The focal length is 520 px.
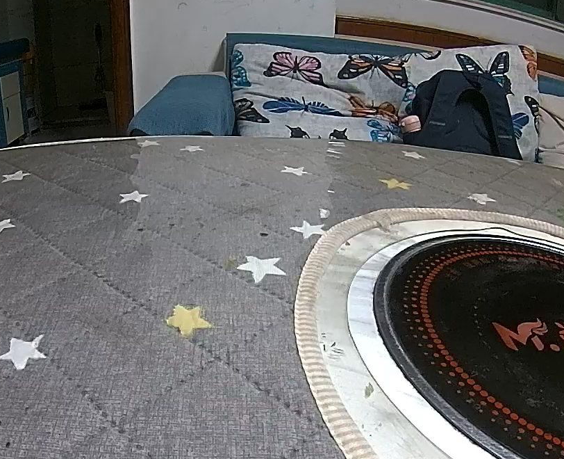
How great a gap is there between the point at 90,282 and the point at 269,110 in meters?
1.600

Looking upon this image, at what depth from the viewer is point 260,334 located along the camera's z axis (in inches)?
9.06

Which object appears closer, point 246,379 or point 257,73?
point 246,379

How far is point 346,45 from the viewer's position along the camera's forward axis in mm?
1926

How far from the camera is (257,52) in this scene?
1878 mm

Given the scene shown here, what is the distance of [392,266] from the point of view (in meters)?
0.296

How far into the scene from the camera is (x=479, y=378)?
0.209 metres

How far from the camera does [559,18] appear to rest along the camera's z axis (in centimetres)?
264.7

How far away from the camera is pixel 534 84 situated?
1.910 meters

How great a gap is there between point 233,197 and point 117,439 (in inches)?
9.56

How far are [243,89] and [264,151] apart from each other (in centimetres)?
139.1

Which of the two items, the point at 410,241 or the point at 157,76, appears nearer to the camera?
the point at 410,241

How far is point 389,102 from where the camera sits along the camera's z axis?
1826mm

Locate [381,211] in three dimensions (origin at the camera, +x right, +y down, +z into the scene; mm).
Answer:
(70, -14, 372)

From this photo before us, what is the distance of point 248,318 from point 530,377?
0.434ft

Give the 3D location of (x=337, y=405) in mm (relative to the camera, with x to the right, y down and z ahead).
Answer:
(21, 65, 191)

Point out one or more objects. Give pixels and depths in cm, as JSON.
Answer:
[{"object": "grey star-print table cover", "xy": [68, 295], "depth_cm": 25.4}, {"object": "sofa", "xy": [380, 94], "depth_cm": 182.9}]

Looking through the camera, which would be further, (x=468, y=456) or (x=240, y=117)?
(x=240, y=117)
